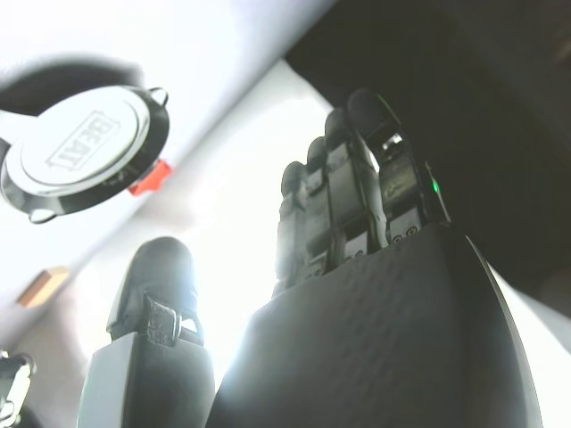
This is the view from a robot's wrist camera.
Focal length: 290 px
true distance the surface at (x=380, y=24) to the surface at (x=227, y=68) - 11.9 inches.
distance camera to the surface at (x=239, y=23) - 13.3 inches.
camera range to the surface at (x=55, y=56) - 8.0 inches.
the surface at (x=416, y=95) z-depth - 20.5 inches.
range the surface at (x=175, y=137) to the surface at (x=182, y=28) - 6.1 inches.
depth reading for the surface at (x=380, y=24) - 20.2 inches.
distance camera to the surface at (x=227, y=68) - 15.2 inches.
